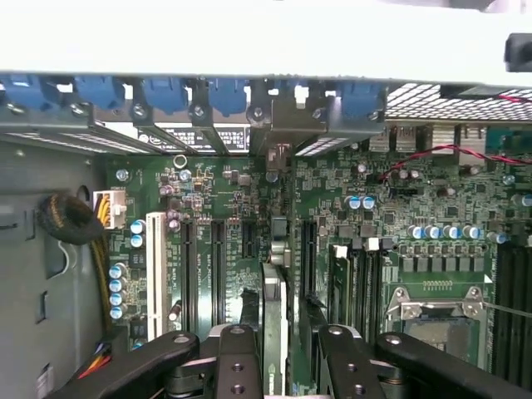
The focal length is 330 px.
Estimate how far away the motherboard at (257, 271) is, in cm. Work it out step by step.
Real span ~ 27.1 cm
Edges: (111, 280), (496, 259)
Span in pixels = sqrt((496 - 111)**2 + (280 - 259)**2) = 386 px
Depth = focal length * real span / span in pixels = 330 * 27.1 / 386 = 23.2 cm
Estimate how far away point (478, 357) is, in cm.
23.8
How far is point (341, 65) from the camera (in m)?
0.073
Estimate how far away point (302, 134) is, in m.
0.124
